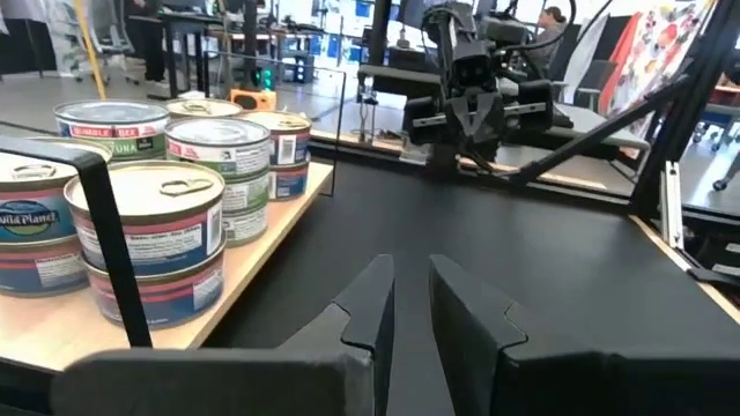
the can at <168, 192> distance (gripper tips) (cm) = 18.4
the tin at <42, 269> L/R of the fingertips = left
remaining stroke from fingertips to the tin at <42, 269> (cm) = 11.2
